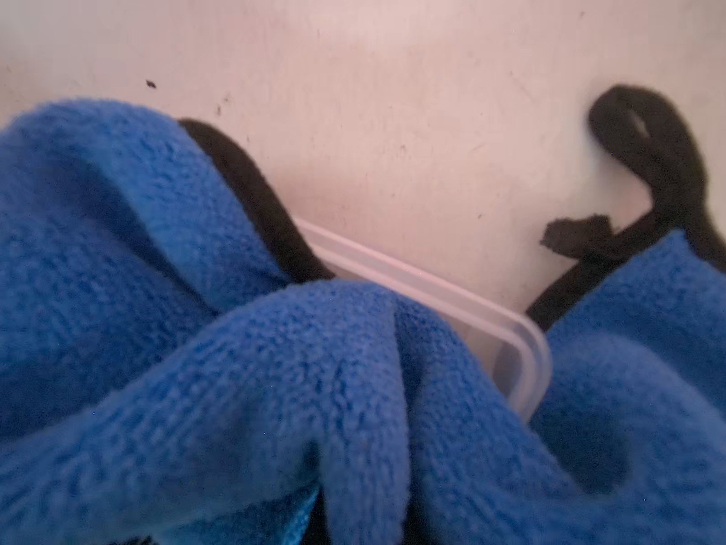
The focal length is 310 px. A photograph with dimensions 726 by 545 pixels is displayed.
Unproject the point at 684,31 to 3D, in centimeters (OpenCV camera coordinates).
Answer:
(8.7, -6.1, 8.4)

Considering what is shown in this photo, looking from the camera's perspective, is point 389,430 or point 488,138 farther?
point 488,138

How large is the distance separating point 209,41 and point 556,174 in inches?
5.30

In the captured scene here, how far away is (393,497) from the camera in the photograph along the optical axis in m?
0.06

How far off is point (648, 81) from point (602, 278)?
0.05 meters

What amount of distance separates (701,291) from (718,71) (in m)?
0.06

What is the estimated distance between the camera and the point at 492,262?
107mm

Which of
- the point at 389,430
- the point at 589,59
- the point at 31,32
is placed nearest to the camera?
the point at 389,430

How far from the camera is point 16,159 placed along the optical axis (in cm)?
6.2

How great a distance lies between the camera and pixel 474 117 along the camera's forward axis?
0.327ft

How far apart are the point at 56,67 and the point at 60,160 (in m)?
0.13

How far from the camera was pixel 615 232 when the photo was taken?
9.3 centimetres

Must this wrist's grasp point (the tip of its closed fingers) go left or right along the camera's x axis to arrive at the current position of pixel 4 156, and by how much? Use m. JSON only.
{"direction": "left", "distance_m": 0.074}

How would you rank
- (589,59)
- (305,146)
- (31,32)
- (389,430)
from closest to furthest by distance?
1. (389,430)
2. (589,59)
3. (305,146)
4. (31,32)

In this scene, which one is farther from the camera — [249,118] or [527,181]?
[249,118]

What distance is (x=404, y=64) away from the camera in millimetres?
103

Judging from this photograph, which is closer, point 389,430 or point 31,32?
point 389,430

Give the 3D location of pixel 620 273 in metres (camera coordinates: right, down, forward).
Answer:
(0.075, 0.000, 0.090)

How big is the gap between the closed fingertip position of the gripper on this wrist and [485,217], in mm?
81

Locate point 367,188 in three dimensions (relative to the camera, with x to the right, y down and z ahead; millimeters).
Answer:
(1, -29, 113)

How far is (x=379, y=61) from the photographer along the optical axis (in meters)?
0.10

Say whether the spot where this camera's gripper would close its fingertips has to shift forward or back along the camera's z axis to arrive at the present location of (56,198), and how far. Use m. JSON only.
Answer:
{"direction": "back", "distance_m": 0.032}

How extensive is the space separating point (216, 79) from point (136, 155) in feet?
0.24

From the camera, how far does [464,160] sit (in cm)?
10.3

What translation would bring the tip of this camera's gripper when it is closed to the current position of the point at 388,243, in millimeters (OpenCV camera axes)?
(10, -61, 19)

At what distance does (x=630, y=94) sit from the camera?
86 millimetres
